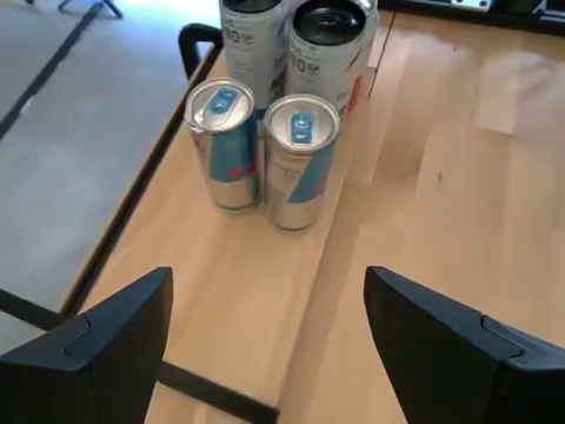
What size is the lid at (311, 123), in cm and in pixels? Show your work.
Actual size ~ 5.2 cm
Endpoints: (265, 123), (339, 123)
Apparent size = 339 - 265 = 74 px
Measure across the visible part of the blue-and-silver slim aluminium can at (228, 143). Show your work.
Actual size ~ 4.8 cm
Endpoints: (195, 146), (255, 141)
Apparent size = sqrt((255 - 195)**2 + (146 - 141)**2) = 60 px
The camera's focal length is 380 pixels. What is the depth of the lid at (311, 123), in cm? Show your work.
Distance from the camera = focal length * actual size / apparent size = 380 * 5.2 / 74 = 26.7 cm
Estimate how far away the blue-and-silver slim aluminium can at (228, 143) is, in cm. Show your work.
Distance from the camera = focal length * actual size / apparent size = 380 * 4.8 / 60 = 30.4 cm
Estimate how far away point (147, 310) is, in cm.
8.3
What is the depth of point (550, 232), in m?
0.393
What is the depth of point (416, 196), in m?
0.427
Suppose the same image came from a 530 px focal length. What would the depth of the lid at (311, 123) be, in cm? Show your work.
Distance from the camera = focal length * actual size / apparent size = 530 * 5.2 / 74 = 37.2 cm
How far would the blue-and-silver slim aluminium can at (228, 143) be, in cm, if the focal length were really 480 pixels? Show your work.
Distance from the camera = focal length * actual size / apparent size = 480 * 4.8 / 60 = 38.4 cm
